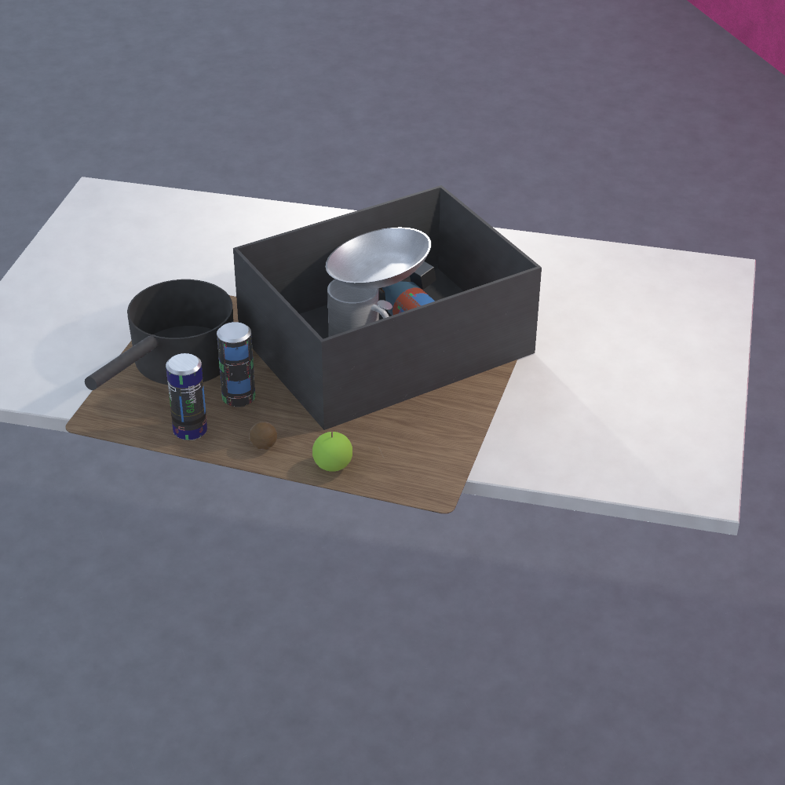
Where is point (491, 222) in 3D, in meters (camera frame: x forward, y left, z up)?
(4.317, -0.287, 0.492)

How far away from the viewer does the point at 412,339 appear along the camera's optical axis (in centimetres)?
231.5

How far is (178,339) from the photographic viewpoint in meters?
2.349

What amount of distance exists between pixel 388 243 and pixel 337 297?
0.125 meters

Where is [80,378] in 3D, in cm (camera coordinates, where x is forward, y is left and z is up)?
(242.5, 50.7, 2.2)

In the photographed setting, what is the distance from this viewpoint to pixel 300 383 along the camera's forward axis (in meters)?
2.348

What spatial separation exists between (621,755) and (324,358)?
1075mm

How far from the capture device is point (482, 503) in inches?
132.52

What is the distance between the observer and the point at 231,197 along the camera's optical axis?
2.880m

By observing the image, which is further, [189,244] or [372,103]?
[372,103]

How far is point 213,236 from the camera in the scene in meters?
2.768

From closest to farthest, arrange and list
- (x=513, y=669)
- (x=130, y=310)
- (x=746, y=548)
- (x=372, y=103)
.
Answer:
1. (x=130, y=310)
2. (x=513, y=669)
3. (x=746, y=548)
4. (x=372, y=103)

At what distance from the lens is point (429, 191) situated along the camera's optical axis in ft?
8.424

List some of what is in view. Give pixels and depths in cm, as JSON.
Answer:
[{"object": "can", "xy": [187, 396], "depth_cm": 224.3}, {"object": "cube", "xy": [424, 275], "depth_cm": 250.7}]

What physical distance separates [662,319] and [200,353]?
2.611 feet

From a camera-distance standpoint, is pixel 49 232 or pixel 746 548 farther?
pixel 746 548

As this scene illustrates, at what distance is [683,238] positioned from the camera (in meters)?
4.255

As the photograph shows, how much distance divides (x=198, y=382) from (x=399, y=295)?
0.426m
